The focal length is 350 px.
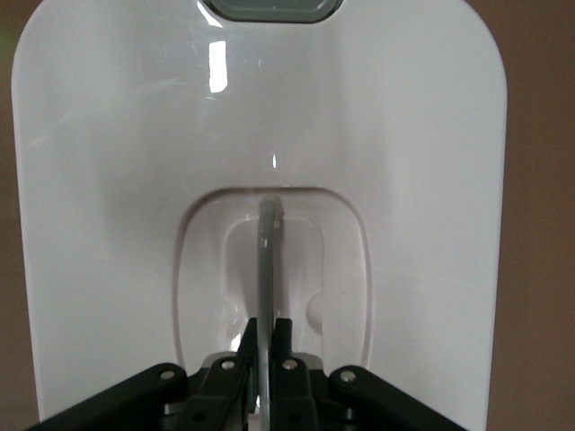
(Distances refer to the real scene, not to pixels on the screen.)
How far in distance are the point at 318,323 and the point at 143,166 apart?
0.112 metres

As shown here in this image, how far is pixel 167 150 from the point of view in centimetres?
16.0

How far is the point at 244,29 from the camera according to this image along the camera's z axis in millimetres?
153

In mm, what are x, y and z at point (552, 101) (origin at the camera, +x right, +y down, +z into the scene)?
(298, -134, 393)

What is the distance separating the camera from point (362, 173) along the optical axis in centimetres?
16.3

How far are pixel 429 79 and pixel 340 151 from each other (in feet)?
0.170

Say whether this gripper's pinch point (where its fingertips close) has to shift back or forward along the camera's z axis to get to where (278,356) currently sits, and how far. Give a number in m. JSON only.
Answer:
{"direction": "back", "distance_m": 0.038}

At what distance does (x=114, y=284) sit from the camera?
16.1cm

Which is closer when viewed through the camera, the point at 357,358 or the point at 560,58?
the point at 357,358

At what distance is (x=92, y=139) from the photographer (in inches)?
6.15

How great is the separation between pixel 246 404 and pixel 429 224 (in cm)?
11.2

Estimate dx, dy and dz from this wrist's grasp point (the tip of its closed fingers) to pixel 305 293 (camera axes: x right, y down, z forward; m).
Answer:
(0.018, -0.026, 0.006)

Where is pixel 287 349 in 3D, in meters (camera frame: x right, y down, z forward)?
(-0.001, 0.049, 0.131)

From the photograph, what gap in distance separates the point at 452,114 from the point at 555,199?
351 millimetres

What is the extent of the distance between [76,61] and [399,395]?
181 mm

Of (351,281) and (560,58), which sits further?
(560,58)

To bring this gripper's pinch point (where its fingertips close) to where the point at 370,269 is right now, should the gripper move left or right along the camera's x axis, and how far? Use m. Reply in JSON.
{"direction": "right", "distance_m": 0.049}

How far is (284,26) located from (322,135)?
51 mm

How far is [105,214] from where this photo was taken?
160 millimetres

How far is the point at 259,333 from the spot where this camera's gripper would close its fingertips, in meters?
0.023

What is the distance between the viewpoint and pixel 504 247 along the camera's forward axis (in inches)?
16.98

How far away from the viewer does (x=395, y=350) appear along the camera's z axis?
0.170 m

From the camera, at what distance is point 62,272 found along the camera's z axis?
15.6 centimetres

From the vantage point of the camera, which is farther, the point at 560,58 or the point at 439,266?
the point at 560,58

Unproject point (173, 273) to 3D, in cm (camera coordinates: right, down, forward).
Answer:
(-5.6, 2.6, 16.7)
